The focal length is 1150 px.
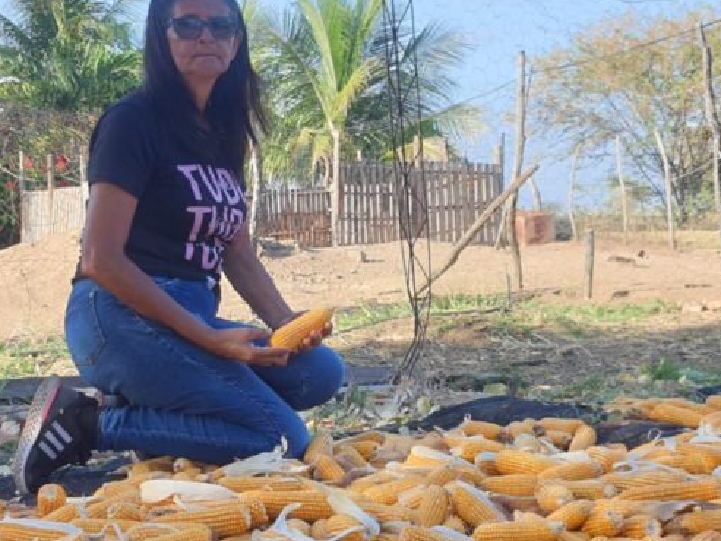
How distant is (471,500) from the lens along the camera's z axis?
287 centimetres

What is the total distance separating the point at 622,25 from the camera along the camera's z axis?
30.9 m

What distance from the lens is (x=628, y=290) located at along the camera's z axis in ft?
43.0

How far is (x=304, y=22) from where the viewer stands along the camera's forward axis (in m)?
21.7

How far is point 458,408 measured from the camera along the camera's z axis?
485 cm

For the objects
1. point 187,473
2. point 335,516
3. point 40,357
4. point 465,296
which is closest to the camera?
point 335,516

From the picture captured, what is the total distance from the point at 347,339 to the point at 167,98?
5.81 meters

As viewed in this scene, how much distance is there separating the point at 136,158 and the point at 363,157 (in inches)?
743

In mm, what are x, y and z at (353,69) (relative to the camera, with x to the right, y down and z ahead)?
(-133, -3708, 21350)

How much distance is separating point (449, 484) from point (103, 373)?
1.33m

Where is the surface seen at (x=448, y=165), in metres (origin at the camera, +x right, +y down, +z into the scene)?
(1.62, -1.93, 21.27)

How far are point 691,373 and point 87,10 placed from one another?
64.2 feet

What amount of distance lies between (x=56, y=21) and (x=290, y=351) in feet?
70.5

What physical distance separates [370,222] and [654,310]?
9530 mm

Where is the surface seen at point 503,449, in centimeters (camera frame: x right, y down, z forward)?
(45, 56, 356)

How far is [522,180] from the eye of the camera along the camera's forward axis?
9.05 metres

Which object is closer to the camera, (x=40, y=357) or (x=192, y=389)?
(x=192, y=389)

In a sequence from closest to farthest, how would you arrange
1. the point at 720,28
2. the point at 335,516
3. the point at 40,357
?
the point at 335,516
the point at 40,357
the point at 720,28

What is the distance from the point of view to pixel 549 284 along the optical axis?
46.0 ft

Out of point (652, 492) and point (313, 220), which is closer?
point (652, 492)

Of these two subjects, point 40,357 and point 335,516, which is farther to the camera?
point 40,357

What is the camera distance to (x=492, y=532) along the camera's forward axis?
258 cm

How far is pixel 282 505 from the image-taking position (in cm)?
289
